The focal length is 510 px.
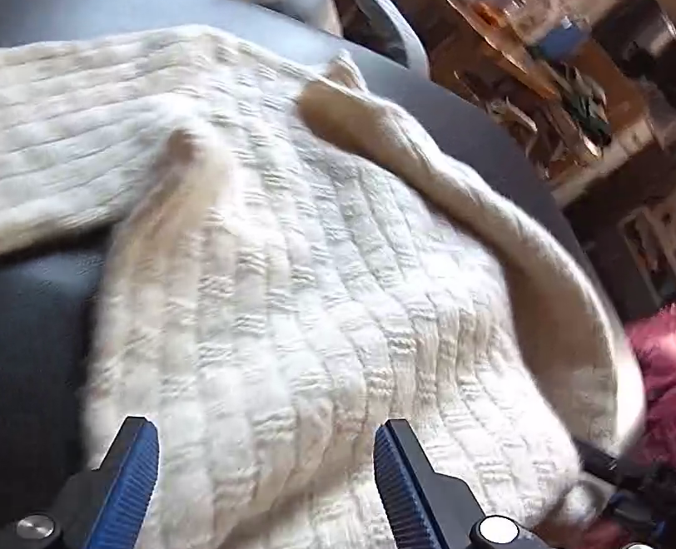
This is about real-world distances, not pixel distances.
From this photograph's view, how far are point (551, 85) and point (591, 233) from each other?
4.419 feet

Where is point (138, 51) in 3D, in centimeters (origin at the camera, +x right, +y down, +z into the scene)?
(-12.9, -15.1, 30.3)

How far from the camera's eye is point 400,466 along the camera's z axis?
0.103m

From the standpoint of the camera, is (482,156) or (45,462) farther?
(482,156)

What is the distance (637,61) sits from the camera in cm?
207.5

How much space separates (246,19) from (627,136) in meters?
2.010

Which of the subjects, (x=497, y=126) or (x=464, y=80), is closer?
(x=497, y=126)

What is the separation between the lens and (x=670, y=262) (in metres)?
2.244

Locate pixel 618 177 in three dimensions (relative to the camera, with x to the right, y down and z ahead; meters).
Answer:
(1.517, -0.516, 2.421)

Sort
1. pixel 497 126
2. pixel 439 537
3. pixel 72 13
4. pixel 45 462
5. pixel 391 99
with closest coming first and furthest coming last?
pixel 439 537 < pixel 45 462 < pixel 72 13 < pixel 391 99 < pixel 497 126

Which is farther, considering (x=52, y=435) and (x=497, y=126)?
(x=497, y=126)

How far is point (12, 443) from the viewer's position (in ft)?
0.508

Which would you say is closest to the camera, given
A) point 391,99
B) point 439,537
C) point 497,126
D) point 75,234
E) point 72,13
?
point 439,537

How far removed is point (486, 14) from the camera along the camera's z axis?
1252 mm

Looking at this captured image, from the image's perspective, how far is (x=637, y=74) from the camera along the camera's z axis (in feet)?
6.737

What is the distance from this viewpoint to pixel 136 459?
0.324ft

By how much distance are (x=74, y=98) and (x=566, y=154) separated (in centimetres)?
193.4

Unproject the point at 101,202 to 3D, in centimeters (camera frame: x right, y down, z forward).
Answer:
(-11.2, -3.5, 22.6)

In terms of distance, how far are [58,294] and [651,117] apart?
2366 mm

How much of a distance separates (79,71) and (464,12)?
108.9 centimetres

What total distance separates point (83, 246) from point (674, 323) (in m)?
1.612

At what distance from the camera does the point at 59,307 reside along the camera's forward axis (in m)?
0.195

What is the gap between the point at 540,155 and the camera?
1.806 meters
